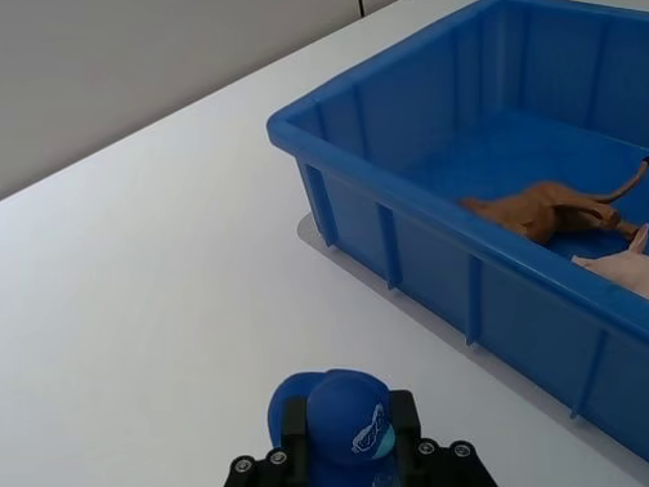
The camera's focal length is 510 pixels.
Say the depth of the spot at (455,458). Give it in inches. Estimated at 6.0 inches.
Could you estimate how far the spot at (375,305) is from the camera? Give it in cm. Estimated at 23.2 centimetres.
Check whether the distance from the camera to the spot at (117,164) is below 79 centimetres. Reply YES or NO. YES
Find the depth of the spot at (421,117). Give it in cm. It's roughly 28.5 centimetres from the lens.
